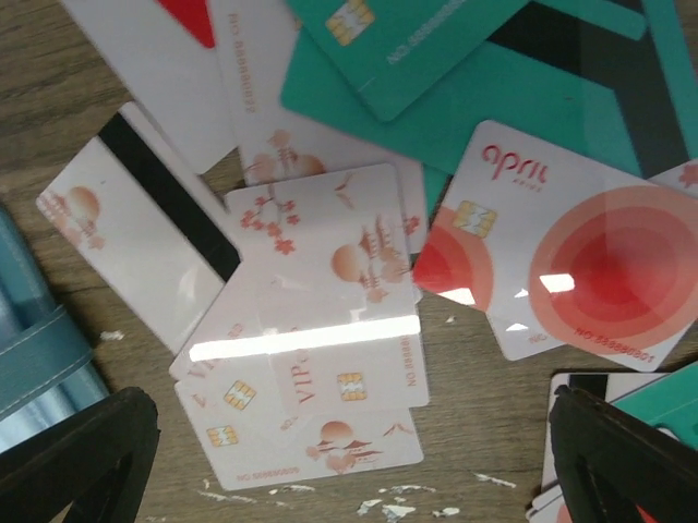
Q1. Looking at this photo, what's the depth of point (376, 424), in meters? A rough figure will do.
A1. 0.16

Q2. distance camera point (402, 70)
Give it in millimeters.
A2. 117

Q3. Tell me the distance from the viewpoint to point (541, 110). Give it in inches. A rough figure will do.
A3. 5

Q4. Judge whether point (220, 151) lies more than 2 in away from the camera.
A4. yes

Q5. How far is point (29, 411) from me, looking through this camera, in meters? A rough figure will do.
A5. 0.16

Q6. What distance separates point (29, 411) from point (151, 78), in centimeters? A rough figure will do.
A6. 13

